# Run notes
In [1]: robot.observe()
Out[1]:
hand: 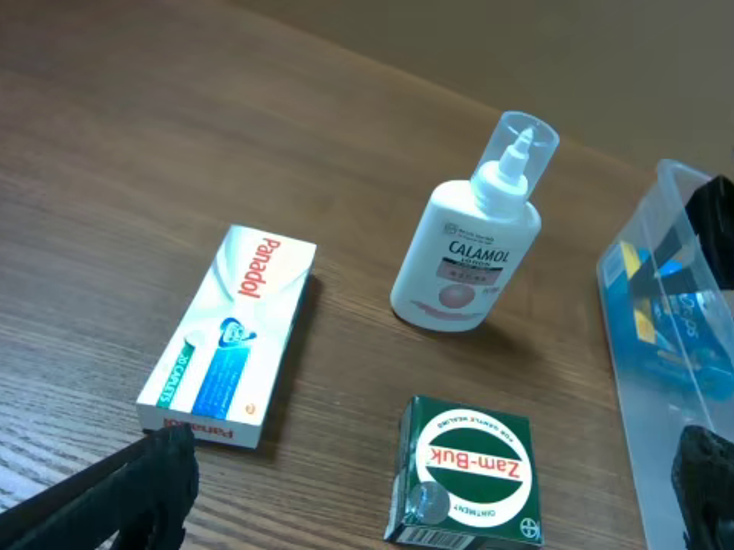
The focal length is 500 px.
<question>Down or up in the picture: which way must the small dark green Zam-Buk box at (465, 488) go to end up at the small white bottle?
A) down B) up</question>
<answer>B) up</answer>
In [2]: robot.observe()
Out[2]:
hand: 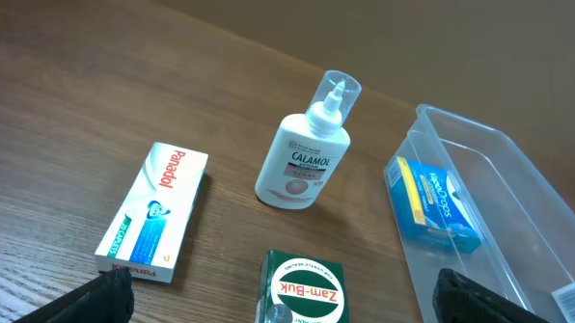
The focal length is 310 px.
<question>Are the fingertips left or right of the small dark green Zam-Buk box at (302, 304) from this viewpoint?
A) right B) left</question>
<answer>B) left</answer>
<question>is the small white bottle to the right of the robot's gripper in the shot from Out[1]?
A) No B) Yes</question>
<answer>B) Yes</answer>
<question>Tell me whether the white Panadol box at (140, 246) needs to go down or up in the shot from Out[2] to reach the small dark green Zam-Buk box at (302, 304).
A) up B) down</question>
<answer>B) down</answer>
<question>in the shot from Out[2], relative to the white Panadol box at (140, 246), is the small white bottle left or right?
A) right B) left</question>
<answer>A) right</answer>
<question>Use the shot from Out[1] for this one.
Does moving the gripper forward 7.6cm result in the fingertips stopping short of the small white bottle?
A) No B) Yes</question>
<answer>B) Yes</answer>
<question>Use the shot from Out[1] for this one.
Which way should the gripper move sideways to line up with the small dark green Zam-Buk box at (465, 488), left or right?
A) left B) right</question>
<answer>B) right</answer>
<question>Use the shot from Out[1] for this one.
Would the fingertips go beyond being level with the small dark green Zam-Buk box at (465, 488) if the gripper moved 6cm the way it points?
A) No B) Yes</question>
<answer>A) No</answer>
